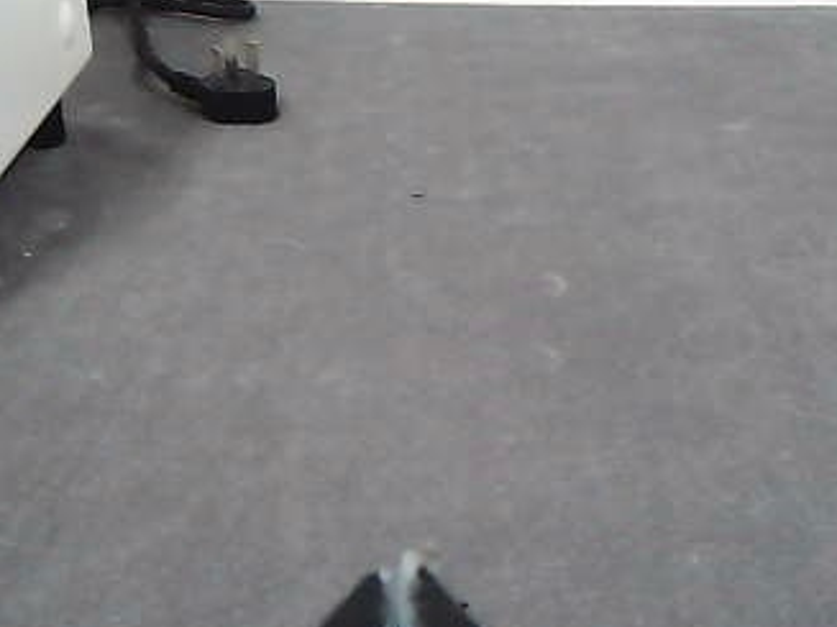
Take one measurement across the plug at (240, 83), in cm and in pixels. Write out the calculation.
True size ≈ 3.6 cm
Opposite edges: (200, 83), (275, 83)
Size in pixels = 275 - 200 = 75 px
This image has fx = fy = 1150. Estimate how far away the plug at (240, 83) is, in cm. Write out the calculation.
Depth = focal length · true size / size in pixels = 1150 · 3.6 / 75 = 55.2 cm
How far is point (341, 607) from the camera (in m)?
0.12
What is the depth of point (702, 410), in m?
0.37
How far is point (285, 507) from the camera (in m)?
0.32
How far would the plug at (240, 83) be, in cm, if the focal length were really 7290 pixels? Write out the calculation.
Depth = focal length · true size / size in pixels = 7290 · 3.6 / 75 = 349.9 cm
